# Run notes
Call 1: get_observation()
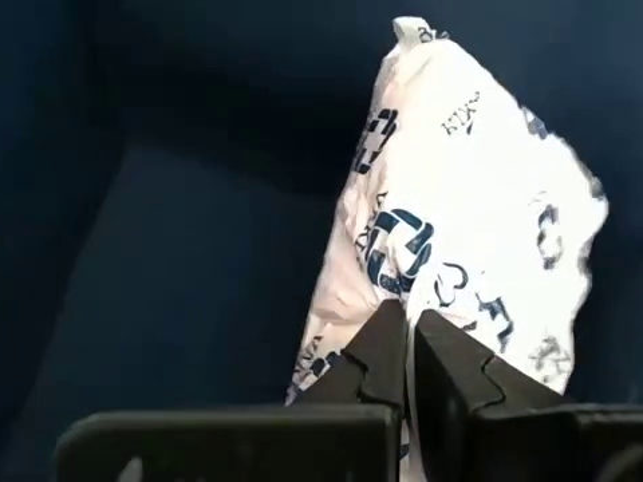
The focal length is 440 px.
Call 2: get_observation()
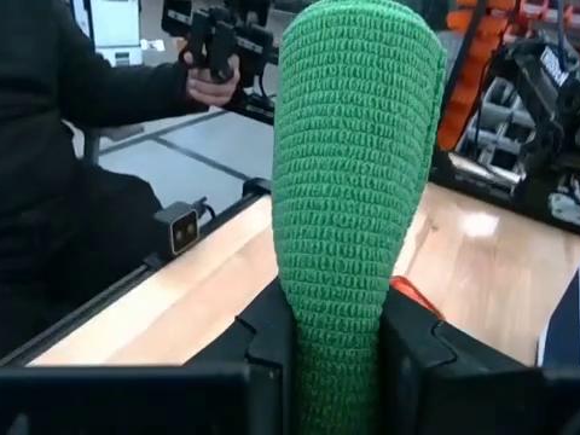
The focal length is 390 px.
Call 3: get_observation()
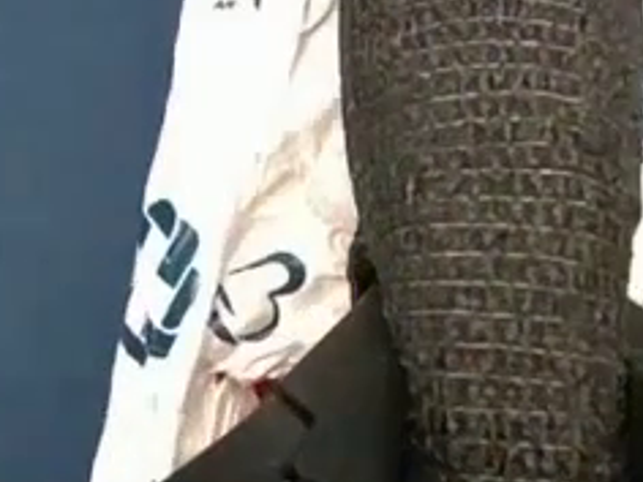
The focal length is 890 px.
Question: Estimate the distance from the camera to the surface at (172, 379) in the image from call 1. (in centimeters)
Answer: 27.1

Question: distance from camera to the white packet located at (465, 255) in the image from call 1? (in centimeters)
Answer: 10.9

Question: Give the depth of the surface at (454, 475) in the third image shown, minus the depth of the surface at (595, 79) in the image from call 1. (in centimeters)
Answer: -11.8

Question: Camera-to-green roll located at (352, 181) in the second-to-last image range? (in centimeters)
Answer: 7.9

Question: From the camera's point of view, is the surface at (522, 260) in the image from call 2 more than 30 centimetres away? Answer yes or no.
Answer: Yes

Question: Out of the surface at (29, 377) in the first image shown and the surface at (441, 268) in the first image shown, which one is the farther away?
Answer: surface at (29, 377) in the first image shown

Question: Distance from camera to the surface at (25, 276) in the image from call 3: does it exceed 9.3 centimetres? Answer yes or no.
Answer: Yes

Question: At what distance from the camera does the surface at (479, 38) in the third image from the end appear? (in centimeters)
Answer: 18.6

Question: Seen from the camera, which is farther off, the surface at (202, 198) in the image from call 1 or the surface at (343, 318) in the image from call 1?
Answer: surface at (202, 198) in the image from call 1

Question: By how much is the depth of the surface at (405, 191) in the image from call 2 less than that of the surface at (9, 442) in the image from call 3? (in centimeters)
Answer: 8.7

